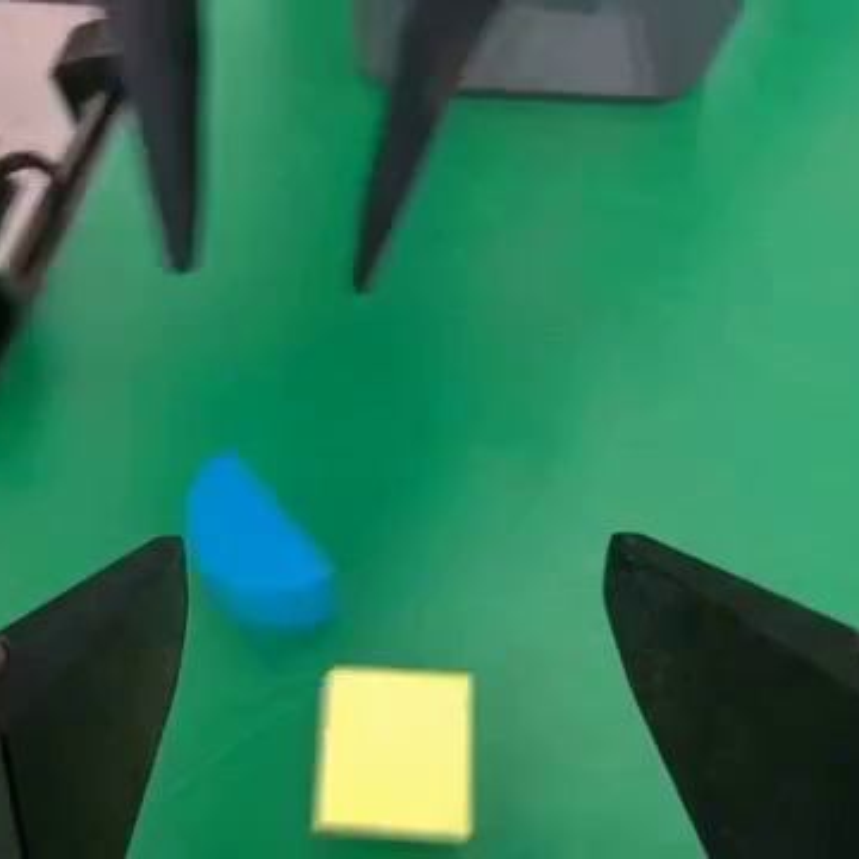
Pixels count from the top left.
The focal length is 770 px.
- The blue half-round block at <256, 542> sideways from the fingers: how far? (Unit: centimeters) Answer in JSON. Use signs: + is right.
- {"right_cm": -2.4}
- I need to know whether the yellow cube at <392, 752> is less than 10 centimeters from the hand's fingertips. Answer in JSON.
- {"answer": true}
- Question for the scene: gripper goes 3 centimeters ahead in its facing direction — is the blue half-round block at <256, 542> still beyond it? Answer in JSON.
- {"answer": true}
